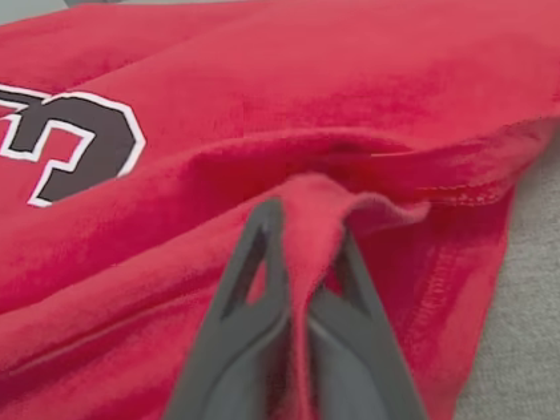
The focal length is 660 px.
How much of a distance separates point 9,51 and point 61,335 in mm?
137

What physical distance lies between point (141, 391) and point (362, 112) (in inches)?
3.72

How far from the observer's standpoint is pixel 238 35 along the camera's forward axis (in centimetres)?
21.8

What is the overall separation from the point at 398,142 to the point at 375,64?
0.04 metres

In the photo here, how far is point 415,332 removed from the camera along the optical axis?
0.495 feet

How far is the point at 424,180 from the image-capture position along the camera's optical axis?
0.16 m

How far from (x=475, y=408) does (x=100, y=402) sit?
0.264ft

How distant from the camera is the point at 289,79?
7.97 inches

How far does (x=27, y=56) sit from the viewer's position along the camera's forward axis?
24.2cm

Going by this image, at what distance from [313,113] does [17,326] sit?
96 mm

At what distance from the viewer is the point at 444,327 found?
6.06 inches

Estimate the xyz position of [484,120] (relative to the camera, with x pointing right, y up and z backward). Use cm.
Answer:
(5.7, 2.5, -18.0)

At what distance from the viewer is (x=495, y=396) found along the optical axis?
144 mm

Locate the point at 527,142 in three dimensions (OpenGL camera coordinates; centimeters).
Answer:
(6.5, 1.8, -17.2)

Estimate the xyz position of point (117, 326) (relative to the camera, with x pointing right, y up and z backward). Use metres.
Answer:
(-0.036, -0.025, -0.152)

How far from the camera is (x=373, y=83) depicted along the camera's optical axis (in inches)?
7.56

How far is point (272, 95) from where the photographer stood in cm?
20.0
